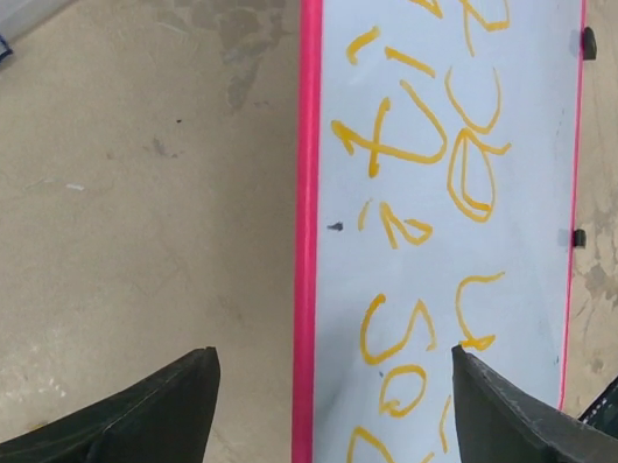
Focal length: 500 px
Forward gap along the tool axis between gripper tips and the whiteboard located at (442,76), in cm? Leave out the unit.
12.6

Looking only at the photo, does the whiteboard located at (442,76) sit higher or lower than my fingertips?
higher

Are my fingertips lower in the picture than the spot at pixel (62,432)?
no

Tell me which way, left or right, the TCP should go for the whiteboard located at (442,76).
right

